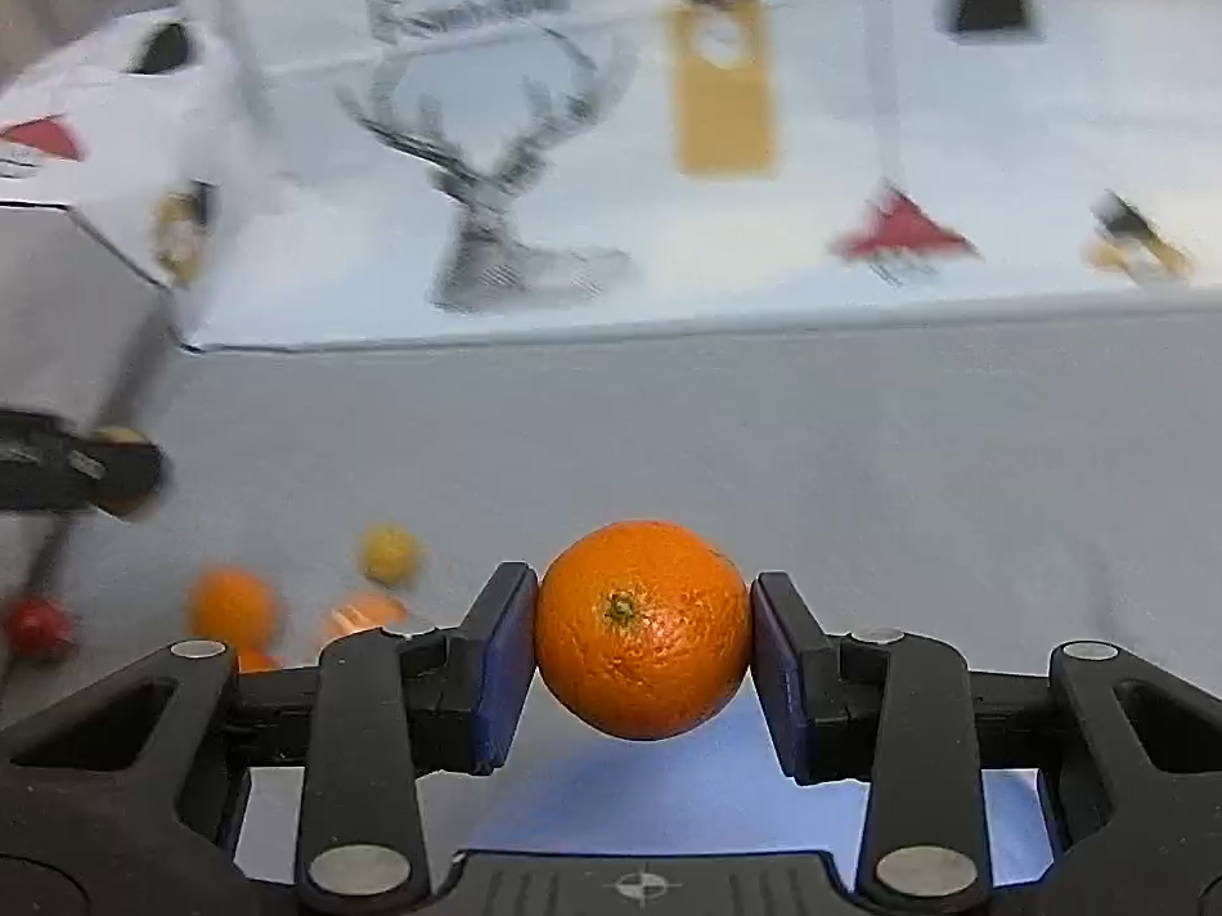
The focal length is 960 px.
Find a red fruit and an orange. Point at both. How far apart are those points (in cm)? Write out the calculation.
Red fruit: at (35, 627), depth ≈ 37.9 cm
Orange: at (642, 632), depth ≈ 12.7 cm
Offset in the image plane ≈ 30.2 cm
Depth offset = 37.9 - 12.7 = 25.2 cm
Distance = √(offset in the image plane² + depth offset²) = √(30.2² + 25.2²) = 39.3 cm
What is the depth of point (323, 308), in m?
0.592
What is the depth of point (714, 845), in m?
0.282
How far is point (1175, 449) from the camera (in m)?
0.380
